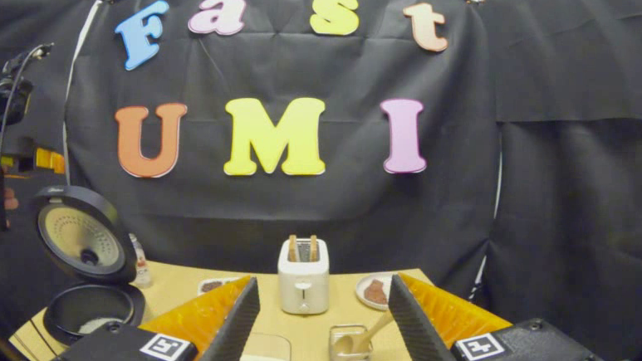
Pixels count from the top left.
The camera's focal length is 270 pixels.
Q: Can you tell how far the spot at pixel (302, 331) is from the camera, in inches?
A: Approximately 21.2 inches.
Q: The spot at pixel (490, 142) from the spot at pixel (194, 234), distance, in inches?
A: Best guess: 50.1 inches.
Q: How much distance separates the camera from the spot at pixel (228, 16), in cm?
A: Estimated at 83.4 centimetres.
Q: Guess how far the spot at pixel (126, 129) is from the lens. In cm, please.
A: Approximately 81.6 centimetres.
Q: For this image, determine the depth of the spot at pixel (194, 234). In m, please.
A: About 0.899 metres.
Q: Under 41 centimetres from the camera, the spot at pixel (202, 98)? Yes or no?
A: No.
